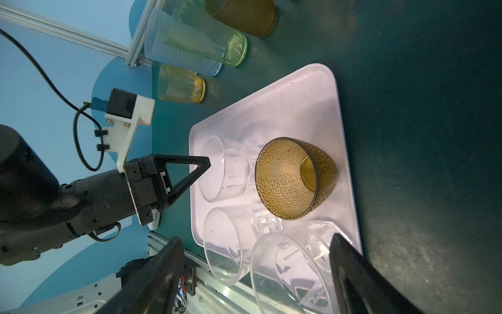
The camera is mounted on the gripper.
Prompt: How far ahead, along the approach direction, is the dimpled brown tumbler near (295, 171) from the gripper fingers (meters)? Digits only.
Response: 0.133

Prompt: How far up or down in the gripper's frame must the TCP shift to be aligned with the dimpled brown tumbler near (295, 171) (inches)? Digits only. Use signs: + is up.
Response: -1.9

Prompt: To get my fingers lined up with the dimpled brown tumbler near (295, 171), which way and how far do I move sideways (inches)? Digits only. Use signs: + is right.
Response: 2.4

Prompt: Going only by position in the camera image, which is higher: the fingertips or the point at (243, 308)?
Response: the fingertips

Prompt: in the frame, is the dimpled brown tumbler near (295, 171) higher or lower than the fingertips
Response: higher

